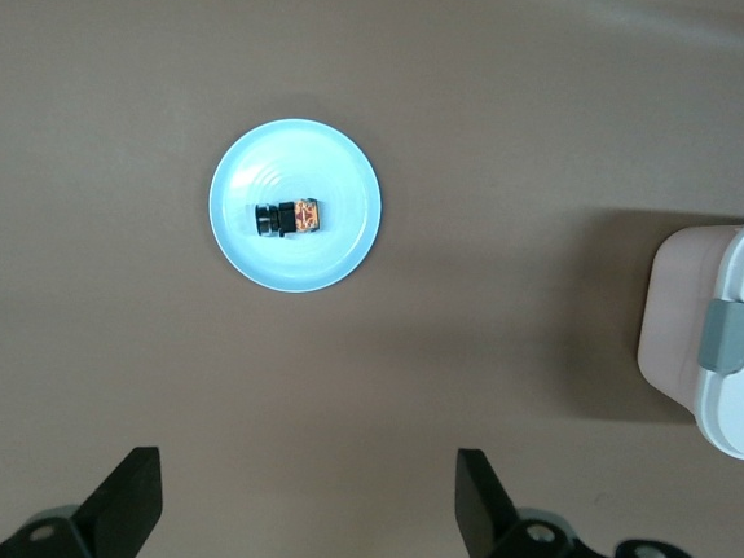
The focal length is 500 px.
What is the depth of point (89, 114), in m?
0.537
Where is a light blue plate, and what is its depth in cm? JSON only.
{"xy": [289, 158], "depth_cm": 54.5}
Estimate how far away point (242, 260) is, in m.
0.560
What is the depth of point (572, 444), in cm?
62.2
